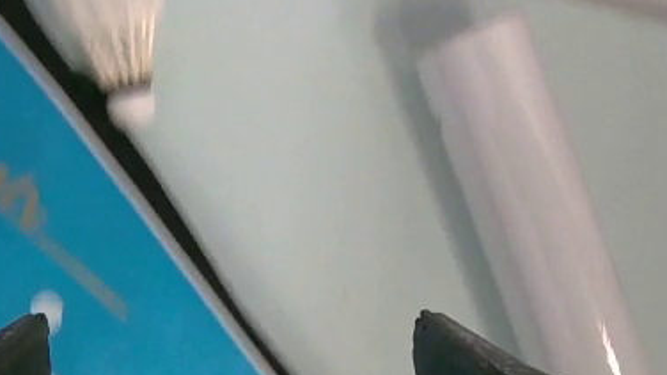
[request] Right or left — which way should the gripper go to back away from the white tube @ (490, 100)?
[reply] Left.
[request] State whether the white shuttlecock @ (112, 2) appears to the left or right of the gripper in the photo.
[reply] Left.
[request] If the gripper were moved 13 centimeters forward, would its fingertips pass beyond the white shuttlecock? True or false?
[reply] False.
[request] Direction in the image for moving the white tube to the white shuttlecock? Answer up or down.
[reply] Up.
